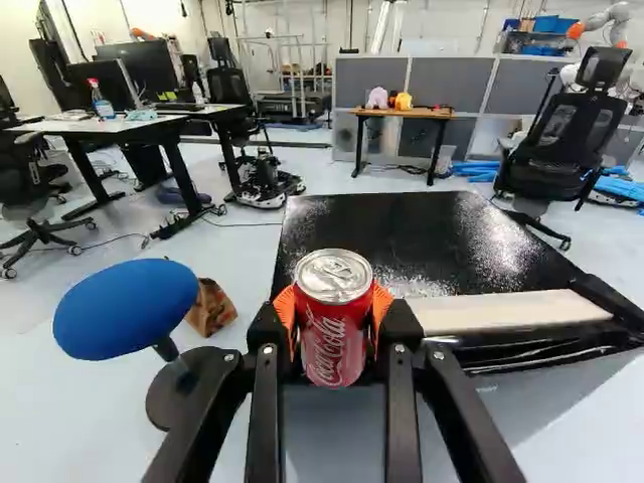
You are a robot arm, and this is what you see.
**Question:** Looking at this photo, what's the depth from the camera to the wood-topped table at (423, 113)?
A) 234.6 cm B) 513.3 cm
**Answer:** A) 234.6 cm

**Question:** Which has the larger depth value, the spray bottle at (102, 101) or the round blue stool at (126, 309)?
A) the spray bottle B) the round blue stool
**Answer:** A) the spray bottle

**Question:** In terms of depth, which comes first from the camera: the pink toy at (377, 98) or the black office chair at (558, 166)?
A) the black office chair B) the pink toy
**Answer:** A) the black office chair

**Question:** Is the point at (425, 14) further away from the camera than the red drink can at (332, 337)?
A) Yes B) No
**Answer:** A) Yes

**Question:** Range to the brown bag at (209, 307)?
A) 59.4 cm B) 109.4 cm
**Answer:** B) 109.4 cm

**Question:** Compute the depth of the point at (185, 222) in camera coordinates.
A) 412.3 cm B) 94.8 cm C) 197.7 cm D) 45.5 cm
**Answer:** C) 197.7 cm

